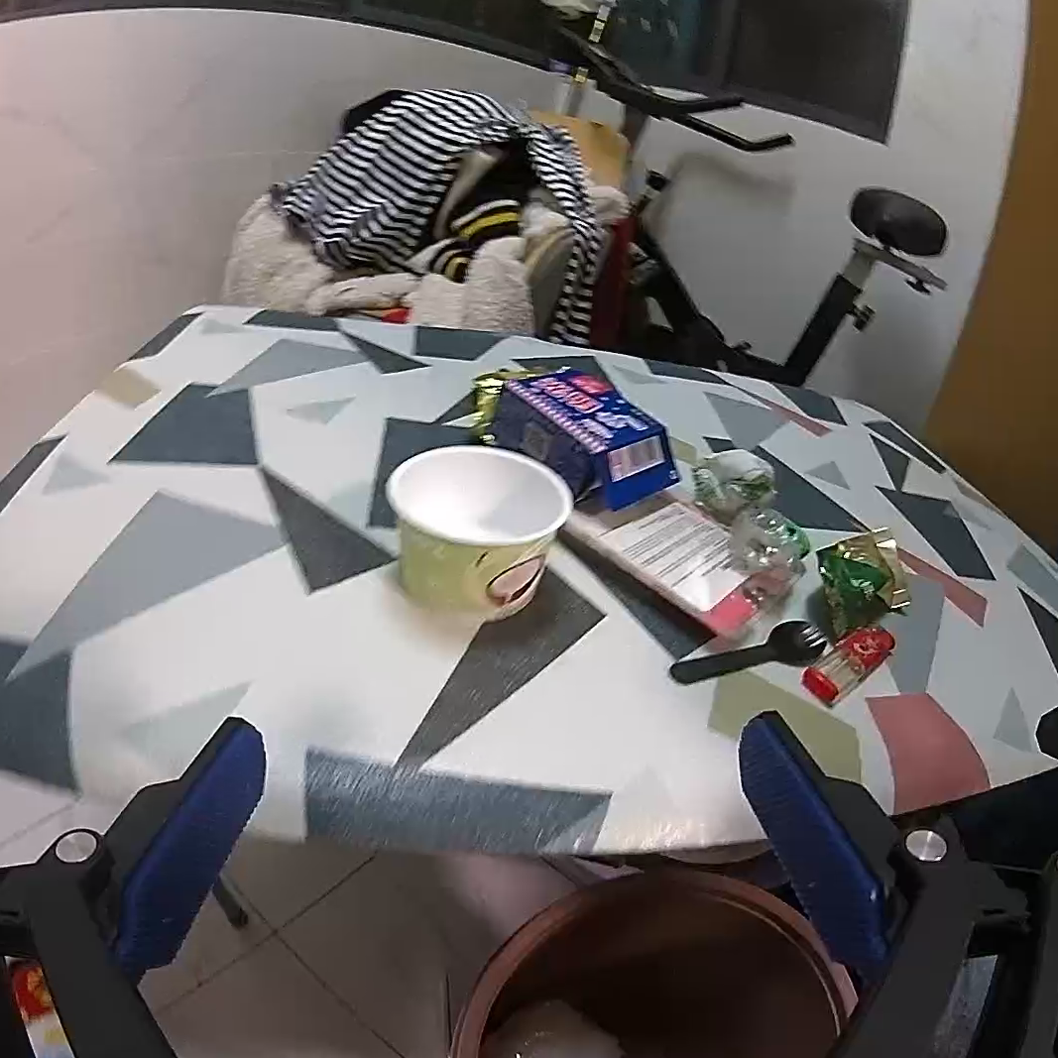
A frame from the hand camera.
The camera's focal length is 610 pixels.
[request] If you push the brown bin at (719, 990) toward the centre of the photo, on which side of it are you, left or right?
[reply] right
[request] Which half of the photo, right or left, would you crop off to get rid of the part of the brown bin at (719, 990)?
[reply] right
